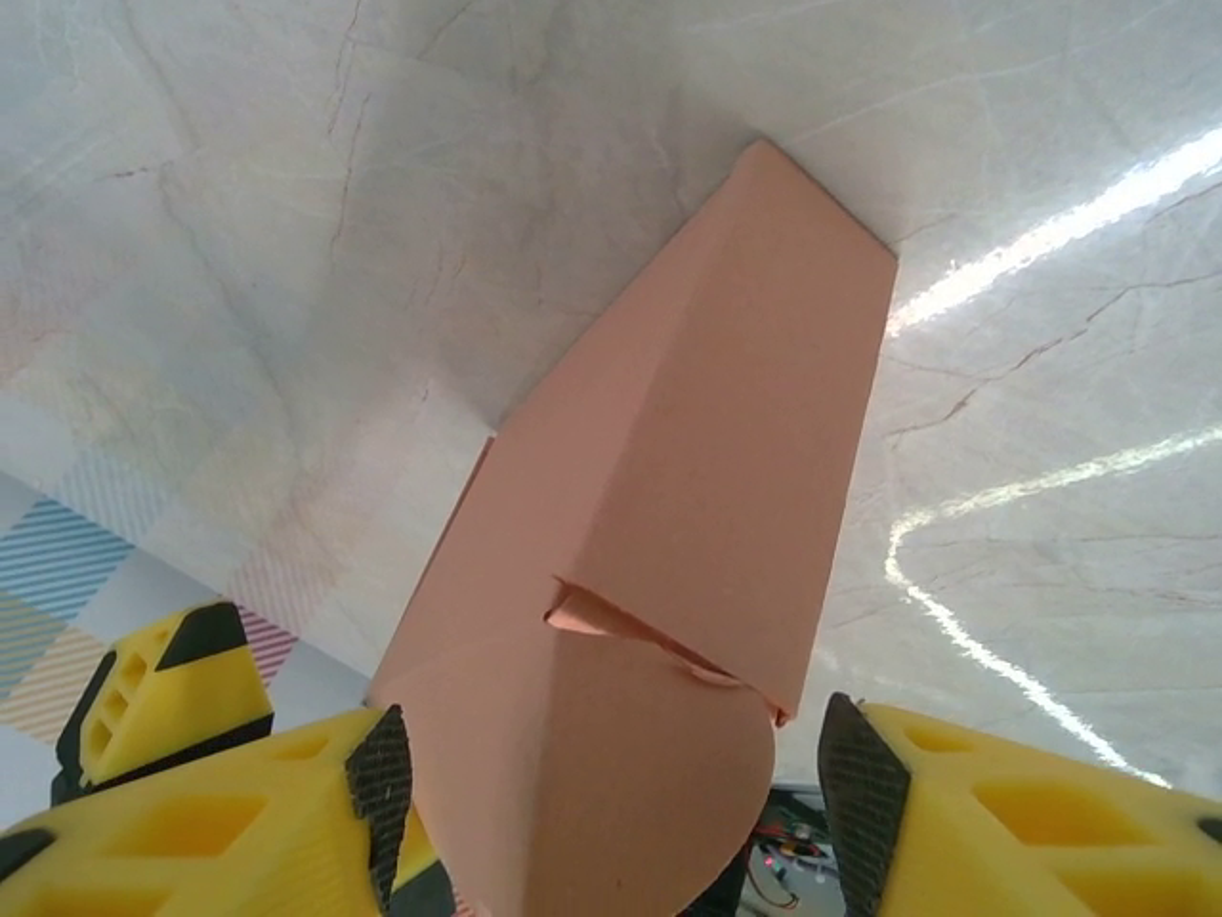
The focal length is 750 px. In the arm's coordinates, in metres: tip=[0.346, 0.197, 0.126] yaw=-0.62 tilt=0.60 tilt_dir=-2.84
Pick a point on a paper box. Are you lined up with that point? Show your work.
Paper box: pixel (596, 660)
Spot straight below the gripper: (646, 662)
Offset right in the picture ≈ -0.006 m
Offset up in the picture ≈ 0.001 m
Picture right, in the arm's axes = (cos(yaw), sin(yaw)) = (cos(-0.62), sin(-0.62)) = (0.814, -0.581)
Picture up, in the arm's axes = (-sin(yaw), cos(yaw)) = (0.581, 0.814)
Move = offset right × picture right + offset up × picture up = -0.006 × (0.814, -0.581) + 0.001 × (0.581, 0.814) = (-0.004, 0.004) m
Target = tip + move = (0.346, 0.197) + (-0.004, 0.004) = (0.342, 0.201) m
Distance to move = √((-0.004)² + 0.004²) = 0.006 m
Lined up (within 0.02 m)? 0.006 < 0.02, so yes
